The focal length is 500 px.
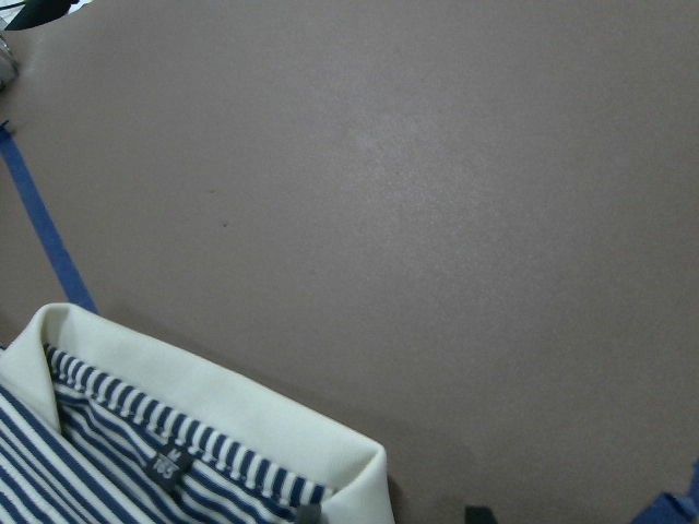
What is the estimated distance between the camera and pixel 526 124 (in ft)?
0.69

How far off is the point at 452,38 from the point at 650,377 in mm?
169

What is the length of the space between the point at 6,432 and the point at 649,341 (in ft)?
0.77

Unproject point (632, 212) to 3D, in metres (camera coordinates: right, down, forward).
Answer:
(0.103, -0.018, 0.184)

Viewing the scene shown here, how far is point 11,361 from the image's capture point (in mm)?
207

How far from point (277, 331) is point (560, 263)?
111 millimetres

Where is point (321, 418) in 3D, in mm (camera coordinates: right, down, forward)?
(-10, 53, 169)

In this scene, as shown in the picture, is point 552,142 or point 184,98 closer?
point 552,142

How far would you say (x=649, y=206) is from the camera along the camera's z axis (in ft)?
0.60

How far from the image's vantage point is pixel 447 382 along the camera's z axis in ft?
0.58

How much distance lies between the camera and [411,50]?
243 millimetres

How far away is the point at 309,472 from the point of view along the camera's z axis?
16.7 cm

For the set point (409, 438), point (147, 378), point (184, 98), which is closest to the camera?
point (409, 438)

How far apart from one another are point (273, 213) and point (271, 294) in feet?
0.13

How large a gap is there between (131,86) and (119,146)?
42mm

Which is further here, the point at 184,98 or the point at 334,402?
the point at 184,98

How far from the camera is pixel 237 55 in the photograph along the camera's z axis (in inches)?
10.80

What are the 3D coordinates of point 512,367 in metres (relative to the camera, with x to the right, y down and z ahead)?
(0.056, 0.037, 0.174)

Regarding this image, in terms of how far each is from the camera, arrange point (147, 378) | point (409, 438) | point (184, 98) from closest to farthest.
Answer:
1. point (409, 438)
2. point (147, 378)
3. point (184, 98)

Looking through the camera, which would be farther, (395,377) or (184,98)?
(184,98)

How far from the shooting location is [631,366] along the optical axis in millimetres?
164

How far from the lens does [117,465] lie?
187mm

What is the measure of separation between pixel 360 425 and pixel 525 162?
12.1 centimetres
